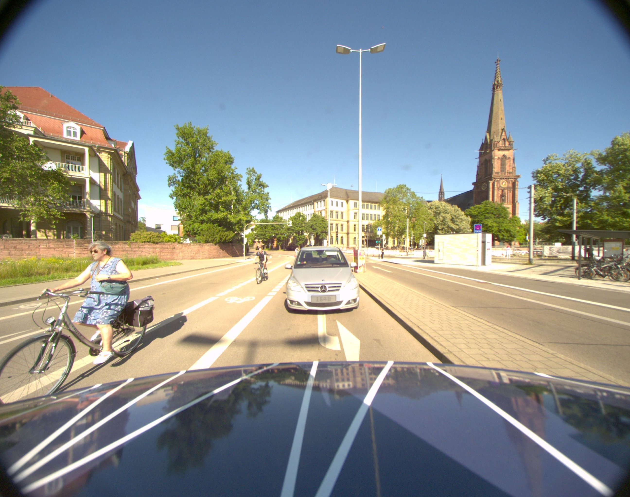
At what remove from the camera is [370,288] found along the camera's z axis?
26.4 feet

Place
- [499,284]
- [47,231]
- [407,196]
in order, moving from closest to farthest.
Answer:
1. [499,284]
2. [47,231]
3. [407,196]

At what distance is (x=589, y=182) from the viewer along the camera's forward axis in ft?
126

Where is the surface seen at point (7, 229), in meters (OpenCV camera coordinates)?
(-37.39, -2.58, 26.81)

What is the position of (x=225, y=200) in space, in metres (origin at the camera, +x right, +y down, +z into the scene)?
(-13.30, -7.38, 32.34)

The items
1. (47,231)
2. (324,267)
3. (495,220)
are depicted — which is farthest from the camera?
(495,220)

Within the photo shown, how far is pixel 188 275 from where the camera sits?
49.5 ft

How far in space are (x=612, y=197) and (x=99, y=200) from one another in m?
76.4

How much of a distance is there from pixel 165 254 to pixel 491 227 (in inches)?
3729

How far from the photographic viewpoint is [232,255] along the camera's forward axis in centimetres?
3671

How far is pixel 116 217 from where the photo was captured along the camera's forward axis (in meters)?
33.0

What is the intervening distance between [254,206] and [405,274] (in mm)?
30111

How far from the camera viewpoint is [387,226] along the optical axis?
67.6m

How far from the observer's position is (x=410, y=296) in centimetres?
661

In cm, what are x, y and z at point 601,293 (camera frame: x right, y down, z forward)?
(1044, 155, 809)

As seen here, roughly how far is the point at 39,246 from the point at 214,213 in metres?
17.1

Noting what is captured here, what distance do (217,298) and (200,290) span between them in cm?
208

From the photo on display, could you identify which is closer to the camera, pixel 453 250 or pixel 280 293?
pixel 280 293

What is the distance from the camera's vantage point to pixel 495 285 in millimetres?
10148

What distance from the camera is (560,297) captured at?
7.53 metres

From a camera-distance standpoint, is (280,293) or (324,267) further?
(280,293)

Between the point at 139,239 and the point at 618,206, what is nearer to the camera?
the point at 139,239

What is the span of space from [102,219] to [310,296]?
39.6 m
